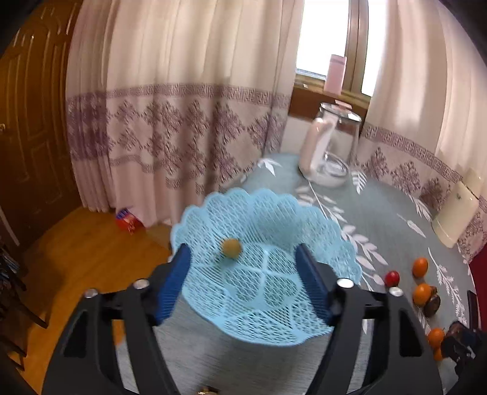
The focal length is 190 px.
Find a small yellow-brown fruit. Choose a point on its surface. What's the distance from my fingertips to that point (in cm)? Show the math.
Where the fingertips would meet: pixel (241, 247), depth ≈ 13.1 cm
Small yellow-brown fruit: pixel (231, 248), depth ≈ 22.8 cm
Ahead = object depth − fingertip depth = 22.8 − 13.1 = 9.7 cm
Right of the fingertips ≈ -1.2 cm
Down from the fingertips ≈ 2.6 cm
Distance = √(ahead² + right² + down²) = √(9.7² + (-1.2)² + 2.6²) = 10.1 cm
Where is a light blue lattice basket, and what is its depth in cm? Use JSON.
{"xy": [274, 304], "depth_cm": 18.8}
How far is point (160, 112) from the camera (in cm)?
74.7
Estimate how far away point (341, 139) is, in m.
0.50
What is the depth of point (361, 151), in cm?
51.5
